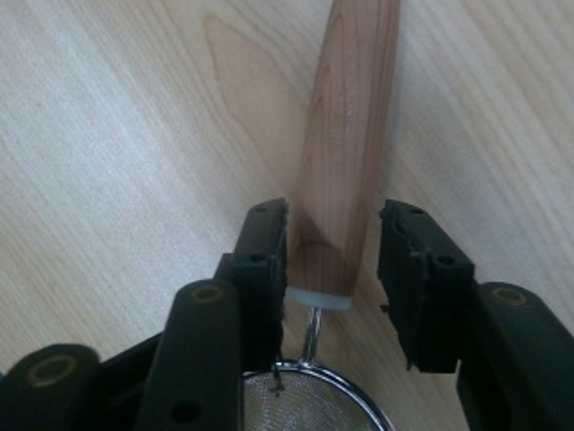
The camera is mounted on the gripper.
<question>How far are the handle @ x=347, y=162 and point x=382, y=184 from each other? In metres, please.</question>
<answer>0.040m</answer>
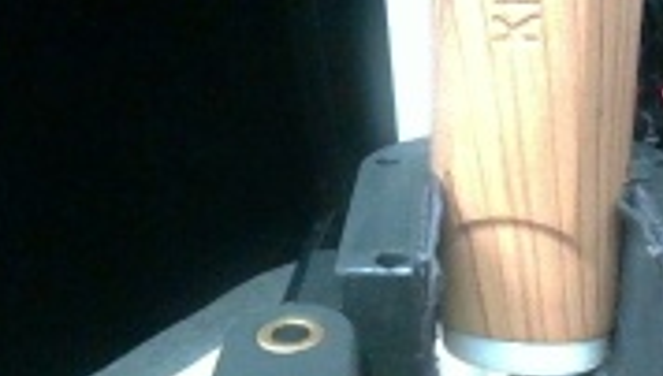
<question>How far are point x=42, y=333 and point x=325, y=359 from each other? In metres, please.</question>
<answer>1.484m</answer>
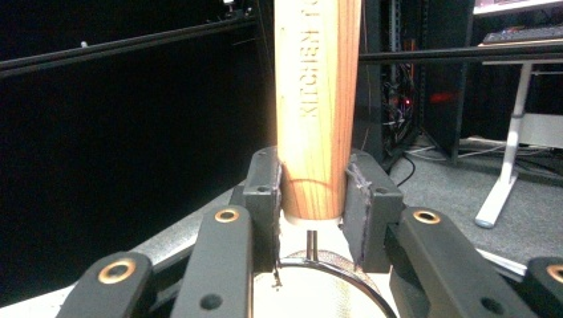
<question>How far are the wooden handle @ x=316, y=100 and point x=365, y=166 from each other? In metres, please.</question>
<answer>0.027m</answer>
